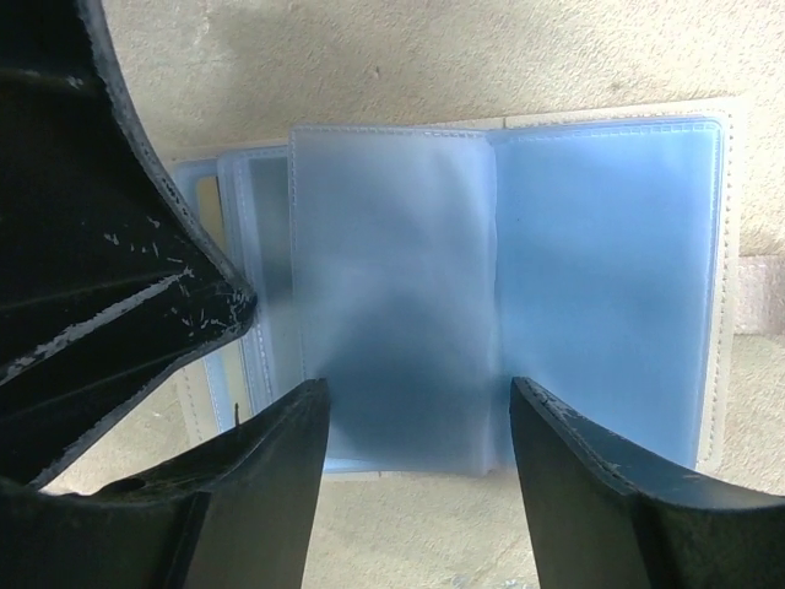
Query: Someone directly in front of the camera, looking back at it, wants to face the card holder located at (606, 270). Should they turn right or left? Format: JSON
Result: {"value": "left"}
Query: From which side should air be blown at the card holder located at (606, 270) to move it toward the photo's middle, left or right? Format: JSON
Result: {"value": "right"}
